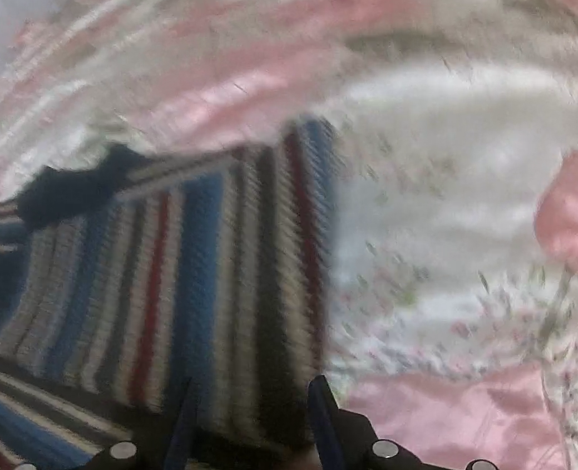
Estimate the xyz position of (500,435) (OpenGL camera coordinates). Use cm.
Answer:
(9.2, -7.7, -10.4)

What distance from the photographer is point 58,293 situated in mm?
221

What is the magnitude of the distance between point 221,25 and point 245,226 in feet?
1.22

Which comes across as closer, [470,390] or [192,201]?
[470,390]

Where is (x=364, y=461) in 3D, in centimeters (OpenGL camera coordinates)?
(2.0, -5.4, -6.9)

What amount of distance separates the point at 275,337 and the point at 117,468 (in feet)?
0.30

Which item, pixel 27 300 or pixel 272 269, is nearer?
pixel 272 269

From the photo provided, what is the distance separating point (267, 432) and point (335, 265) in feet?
0.30

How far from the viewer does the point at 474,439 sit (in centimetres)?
10.8

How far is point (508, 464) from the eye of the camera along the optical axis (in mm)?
95

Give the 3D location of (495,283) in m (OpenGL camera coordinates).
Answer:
(0.101, -0.018, -0.143)

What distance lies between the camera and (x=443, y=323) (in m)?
0.14

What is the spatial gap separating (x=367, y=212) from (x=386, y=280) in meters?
0.04

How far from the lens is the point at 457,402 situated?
0.394 feet

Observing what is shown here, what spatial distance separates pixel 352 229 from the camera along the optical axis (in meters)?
0.19

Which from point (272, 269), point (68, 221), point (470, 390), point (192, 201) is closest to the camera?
point (470, 390)

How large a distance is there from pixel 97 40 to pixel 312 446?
762 millimetres

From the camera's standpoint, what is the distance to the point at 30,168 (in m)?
0.34

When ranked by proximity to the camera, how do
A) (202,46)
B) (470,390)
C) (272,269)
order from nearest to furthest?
(470,390), (272,269), (202,46)

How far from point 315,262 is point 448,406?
8.7 centimetres

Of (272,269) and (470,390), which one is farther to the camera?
(272,269)

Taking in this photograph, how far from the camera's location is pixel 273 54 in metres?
0.32

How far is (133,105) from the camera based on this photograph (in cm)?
34.1
